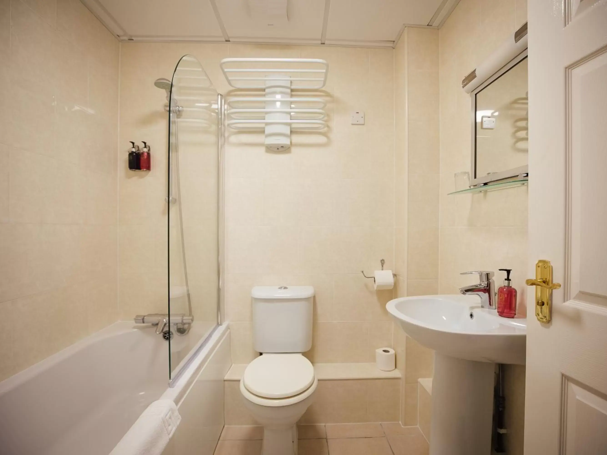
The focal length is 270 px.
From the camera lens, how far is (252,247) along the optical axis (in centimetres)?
179

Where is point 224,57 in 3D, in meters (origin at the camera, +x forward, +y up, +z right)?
(1.79, 1.11, -0.51)

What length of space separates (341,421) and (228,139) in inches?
74.7

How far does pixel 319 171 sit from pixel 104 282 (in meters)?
1.49

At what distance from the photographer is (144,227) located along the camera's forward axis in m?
1.79

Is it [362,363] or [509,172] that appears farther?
[362,363]

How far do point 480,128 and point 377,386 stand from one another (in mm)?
1522

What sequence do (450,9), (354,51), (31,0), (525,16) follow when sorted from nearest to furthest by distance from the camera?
(525,16), (31,0), (450,9), (354,51)

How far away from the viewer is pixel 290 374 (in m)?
1.32

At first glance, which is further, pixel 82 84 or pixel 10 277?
pixel 82 84

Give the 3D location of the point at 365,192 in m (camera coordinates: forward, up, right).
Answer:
(1.78, 0.23, 0.42)

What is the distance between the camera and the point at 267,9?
57.1 inches

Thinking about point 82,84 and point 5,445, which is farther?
point 82,84

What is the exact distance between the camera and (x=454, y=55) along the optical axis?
146cm

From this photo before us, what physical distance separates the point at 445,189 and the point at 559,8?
979mm

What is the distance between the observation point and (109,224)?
1720mm

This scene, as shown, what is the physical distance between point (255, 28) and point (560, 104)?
161 centimetres

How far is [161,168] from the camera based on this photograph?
1.78 metres

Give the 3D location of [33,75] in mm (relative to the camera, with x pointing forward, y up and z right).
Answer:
(1232, 669, -1182)

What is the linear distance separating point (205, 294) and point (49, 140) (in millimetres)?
1026

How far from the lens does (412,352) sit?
159 cm

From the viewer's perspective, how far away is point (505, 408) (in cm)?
109

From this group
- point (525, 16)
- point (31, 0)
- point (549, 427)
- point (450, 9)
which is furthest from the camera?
point (450, 9)
